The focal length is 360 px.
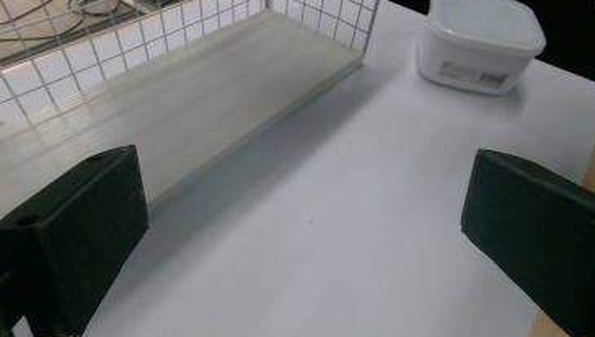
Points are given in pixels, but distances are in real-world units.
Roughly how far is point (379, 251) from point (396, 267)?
0.02 meters

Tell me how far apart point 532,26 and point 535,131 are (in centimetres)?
11.2

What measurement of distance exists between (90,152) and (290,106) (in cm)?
17.9

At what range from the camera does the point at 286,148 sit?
32.0 centimetres

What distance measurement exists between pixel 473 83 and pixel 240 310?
342 millimetres

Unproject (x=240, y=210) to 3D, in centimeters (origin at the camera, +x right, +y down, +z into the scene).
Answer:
(-4.4, 3.3, 27.2)

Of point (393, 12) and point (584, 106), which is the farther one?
point (393, 12)

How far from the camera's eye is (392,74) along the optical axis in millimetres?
419

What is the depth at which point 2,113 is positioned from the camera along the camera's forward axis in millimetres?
307

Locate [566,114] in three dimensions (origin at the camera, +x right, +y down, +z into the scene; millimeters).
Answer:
(297, -60, 404)

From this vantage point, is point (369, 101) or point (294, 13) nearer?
point (369, 101)

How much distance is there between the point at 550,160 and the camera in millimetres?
351

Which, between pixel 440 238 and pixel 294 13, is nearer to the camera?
pixel 440 238

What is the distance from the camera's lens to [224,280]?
23.4cm

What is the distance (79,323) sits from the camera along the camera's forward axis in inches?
2.61

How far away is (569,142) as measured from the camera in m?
0.37

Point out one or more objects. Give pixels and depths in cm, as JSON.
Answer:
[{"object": "white lidded tub", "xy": [478, 39], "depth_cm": 36.1}]

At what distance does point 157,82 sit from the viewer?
341mm
